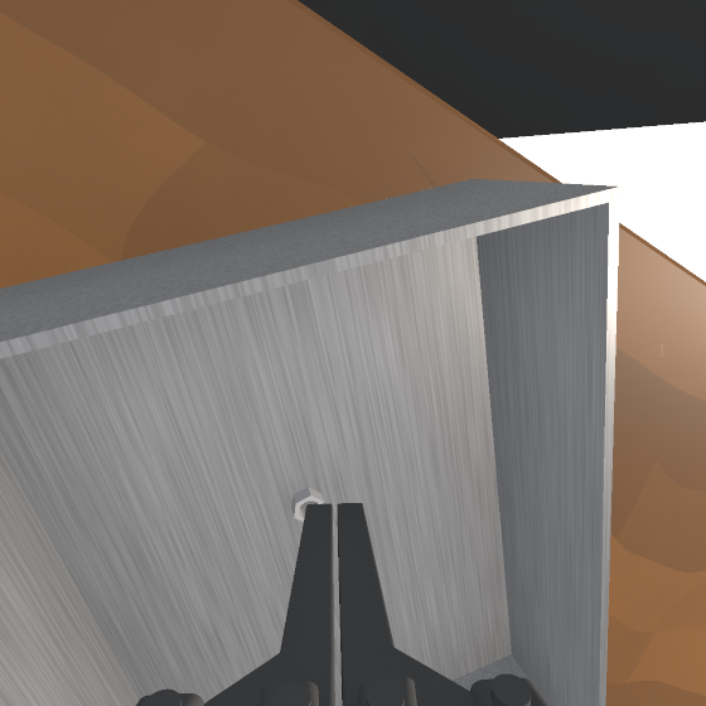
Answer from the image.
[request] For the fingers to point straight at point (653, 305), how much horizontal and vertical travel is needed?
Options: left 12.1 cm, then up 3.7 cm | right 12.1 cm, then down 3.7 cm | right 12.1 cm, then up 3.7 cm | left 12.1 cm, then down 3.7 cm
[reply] right 12.1 cm, then up 3.7 cm
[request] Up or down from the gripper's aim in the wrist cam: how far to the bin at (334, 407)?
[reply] up 0.9 cm
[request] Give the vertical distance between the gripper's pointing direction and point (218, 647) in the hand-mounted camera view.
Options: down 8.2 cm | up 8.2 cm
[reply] down 8.2 cm
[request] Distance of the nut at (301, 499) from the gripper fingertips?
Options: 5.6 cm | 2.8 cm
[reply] 5.6 cm
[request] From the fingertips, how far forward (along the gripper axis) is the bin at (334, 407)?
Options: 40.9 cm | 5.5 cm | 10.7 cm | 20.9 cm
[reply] 5.5 cm
